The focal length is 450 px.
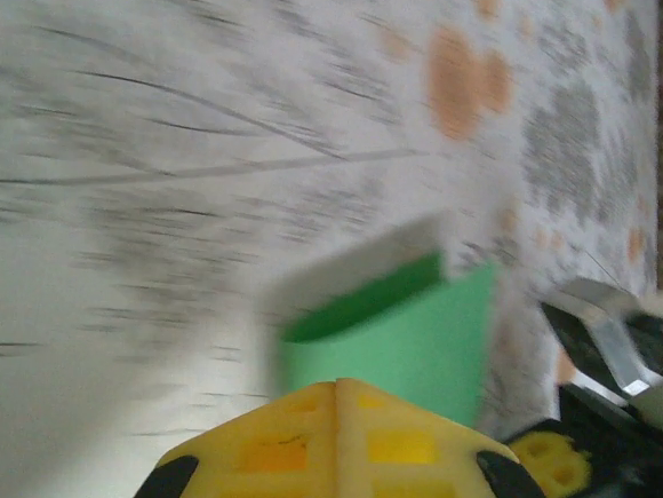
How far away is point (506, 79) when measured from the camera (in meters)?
0.224

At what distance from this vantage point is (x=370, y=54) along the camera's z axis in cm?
14.7

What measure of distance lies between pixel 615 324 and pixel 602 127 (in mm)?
246

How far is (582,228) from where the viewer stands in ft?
1.061

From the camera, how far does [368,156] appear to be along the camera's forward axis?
14.8 centimetres

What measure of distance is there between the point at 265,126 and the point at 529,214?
0.611 feet

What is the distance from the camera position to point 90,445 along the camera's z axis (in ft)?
0.295

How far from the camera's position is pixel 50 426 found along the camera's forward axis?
0.085m

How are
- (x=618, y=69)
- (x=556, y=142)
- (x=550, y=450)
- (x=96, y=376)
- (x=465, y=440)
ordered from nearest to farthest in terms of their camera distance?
1. (x=465, y=440)
2. (x=96, y=376)
3. (x=550, y=450)
4. (x=556, y=142)
5. (x=618, y=69)

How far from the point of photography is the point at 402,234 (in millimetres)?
164

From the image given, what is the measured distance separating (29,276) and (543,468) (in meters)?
0.203

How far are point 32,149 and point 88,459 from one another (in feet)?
0.203

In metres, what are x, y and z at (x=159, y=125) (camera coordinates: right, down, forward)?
(-0.038, -0.027, 0.097)

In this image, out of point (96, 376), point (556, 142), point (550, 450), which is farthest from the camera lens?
point (556, 142)

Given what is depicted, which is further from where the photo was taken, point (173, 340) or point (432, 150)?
point (432, 150)

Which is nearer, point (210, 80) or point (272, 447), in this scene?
point (272, 447)

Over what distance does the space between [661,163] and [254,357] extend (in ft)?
2.161

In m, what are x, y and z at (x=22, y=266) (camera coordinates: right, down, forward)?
(-0.056, 0.003, 0.080)

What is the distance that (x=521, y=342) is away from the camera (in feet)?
0.816

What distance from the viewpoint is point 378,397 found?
0.270 feet

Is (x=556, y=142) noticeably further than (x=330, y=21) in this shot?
Yes

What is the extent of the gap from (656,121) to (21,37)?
63.8cm

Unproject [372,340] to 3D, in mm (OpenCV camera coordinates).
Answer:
(13, 30, 148)
